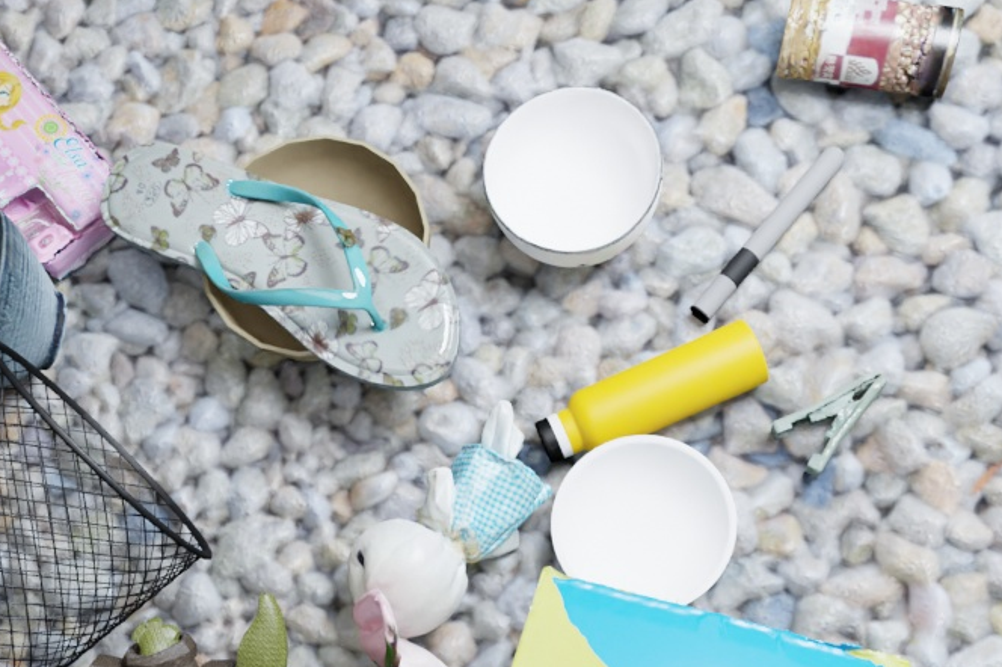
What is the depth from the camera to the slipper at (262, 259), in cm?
86.6
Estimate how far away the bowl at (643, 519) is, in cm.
85.2
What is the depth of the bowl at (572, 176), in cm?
89.2
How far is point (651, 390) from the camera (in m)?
0.85
